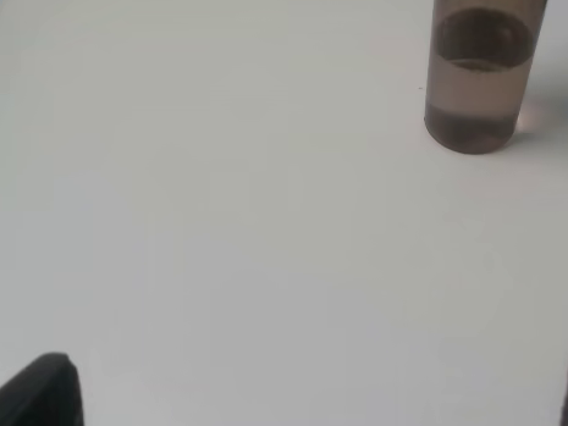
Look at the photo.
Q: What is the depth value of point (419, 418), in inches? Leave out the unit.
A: 12.8
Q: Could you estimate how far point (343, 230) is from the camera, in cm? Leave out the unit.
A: 39.7
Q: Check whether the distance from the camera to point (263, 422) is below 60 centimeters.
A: yes
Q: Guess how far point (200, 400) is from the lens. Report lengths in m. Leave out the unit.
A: 0.337
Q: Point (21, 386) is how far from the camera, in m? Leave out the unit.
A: 0.097
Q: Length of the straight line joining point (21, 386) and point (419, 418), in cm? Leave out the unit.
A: 25.5
